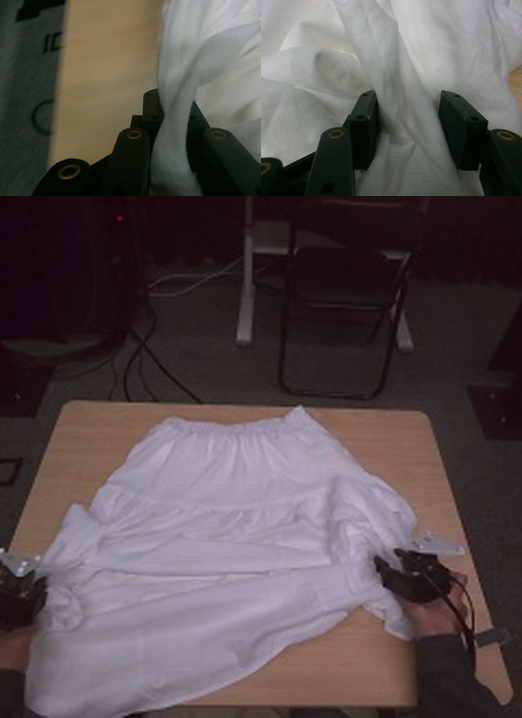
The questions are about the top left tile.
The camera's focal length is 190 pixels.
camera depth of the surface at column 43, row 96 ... 0.937 m
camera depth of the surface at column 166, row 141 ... 0.075 m
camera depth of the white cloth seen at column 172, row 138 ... 0.075 m
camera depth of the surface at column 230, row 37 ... 0.109 m
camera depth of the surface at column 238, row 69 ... 0.107 m
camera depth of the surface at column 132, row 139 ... 0.072 m
